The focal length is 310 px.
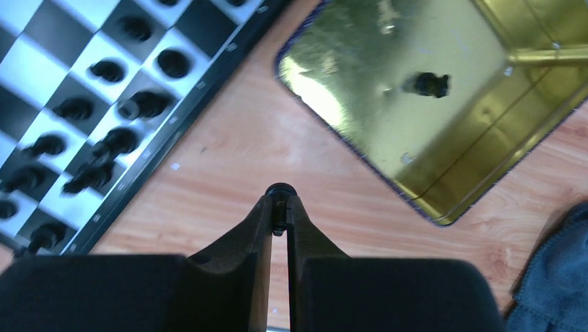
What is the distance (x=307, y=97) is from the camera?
230mm

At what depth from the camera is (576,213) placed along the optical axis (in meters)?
0.28

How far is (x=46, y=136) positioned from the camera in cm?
20.3

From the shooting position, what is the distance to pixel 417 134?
0.821ft

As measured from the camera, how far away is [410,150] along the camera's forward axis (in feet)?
0.83

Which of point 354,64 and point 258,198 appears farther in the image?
point 258,198

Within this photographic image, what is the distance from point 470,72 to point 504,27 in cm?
4.0

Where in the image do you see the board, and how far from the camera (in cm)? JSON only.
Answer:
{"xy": [55, 30], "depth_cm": 18.5}

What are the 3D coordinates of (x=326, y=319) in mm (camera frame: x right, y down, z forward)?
(3, 15, 29)

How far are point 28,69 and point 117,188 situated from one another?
9.1 centimetres

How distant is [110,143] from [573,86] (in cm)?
32.3

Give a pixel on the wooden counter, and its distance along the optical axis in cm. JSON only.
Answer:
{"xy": [230, 151], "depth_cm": 23.9}

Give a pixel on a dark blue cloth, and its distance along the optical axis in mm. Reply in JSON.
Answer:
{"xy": [560, 272], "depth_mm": 289}

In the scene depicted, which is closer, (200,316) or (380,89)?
(200,316)

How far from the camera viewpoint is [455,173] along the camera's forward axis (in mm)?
252

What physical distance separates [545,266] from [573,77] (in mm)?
188

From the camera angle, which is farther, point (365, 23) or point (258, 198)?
point (258, 198)

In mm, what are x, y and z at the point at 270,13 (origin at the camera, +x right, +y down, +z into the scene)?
(-16, -100, 198)

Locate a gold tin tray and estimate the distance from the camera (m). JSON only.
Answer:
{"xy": [351, 87], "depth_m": 0.232}

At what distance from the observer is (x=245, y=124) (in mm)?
234

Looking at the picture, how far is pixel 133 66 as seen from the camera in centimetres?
19.7
